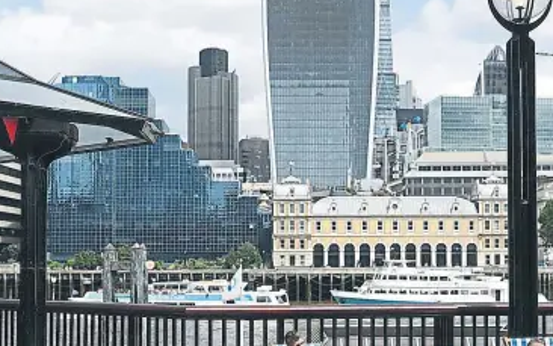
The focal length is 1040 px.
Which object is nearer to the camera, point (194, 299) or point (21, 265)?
point (21, 265)

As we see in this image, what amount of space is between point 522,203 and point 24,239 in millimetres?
4744

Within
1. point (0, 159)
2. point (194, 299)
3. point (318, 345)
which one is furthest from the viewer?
point (194, 299)

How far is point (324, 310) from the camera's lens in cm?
1010

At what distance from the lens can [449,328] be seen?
10237 mm

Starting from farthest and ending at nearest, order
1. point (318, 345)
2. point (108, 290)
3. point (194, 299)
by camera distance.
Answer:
point (194, 299) > point (108, 290) > point (318, 345)

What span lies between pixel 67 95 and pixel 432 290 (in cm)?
5753

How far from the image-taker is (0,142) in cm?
1015

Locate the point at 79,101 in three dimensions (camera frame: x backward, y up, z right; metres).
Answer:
(-9.70, 0.65, -1.82)

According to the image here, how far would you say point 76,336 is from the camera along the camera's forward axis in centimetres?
1118

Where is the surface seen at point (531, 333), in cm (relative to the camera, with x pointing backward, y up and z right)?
(-958, -150, 238)

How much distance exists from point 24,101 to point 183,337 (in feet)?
8.72

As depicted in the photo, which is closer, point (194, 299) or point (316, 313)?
point (316, 313)

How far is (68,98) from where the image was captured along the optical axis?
382 inches

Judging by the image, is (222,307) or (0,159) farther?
(0,159)

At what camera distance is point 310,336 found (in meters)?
10.5

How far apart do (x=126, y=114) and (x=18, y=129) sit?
103 centimetres

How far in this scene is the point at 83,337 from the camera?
10817mm

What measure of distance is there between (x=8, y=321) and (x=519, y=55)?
6.30 m

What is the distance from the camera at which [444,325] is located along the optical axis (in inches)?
404

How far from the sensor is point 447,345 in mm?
10183

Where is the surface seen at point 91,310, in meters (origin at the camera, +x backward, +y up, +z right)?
(-10.66, -1.41, -1.90)

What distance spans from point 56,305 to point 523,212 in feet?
15.8
